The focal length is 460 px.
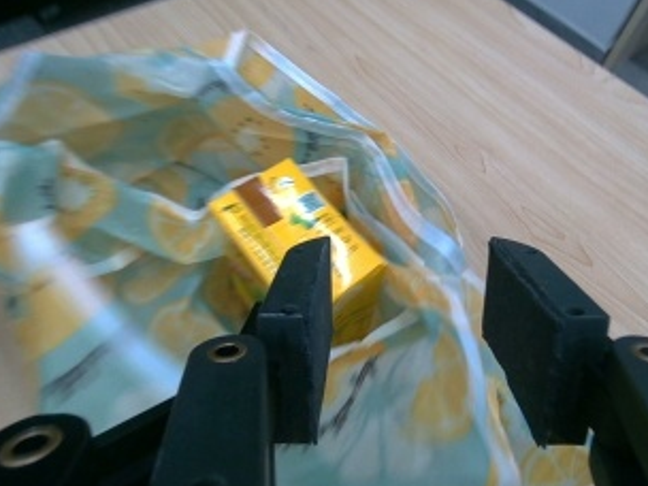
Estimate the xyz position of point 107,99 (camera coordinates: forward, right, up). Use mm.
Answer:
(222, -98, 66)

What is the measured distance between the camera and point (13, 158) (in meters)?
0.193

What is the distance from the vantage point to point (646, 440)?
5.1 cm

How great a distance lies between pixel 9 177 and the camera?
191mm

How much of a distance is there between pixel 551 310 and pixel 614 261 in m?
0.273

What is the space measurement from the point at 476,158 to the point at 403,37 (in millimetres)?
147

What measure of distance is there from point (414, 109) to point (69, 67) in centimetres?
23.8

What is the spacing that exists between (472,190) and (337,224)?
0.180 m

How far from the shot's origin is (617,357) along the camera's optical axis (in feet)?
0.204

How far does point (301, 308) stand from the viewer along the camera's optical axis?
75mm

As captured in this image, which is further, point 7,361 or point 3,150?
point 7,361

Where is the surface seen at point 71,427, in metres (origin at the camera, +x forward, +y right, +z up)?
(0.060, -0.031, -0.023)

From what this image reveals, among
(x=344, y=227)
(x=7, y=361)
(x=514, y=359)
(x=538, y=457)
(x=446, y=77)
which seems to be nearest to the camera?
(x=514, y=359)

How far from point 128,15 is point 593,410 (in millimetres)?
458

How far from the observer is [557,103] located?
37.0 cm

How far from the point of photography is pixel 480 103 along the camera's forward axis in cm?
36.8

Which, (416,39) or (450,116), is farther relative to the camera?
(416,39)

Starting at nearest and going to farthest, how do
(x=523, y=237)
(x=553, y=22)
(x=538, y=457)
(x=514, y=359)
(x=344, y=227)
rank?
1. (x=514, y=359)
2. (x=344, y=227)
3. (x=538, y=457)
4. (x=523, y=237)
5. (x=553, y=22)

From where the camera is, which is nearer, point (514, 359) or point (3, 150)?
point (514, 359)

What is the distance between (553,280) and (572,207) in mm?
275

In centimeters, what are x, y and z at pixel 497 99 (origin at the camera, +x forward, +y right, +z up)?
(37.0, 14.4, 11.9)

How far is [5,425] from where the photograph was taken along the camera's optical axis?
0.242 m

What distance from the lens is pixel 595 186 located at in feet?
1.069
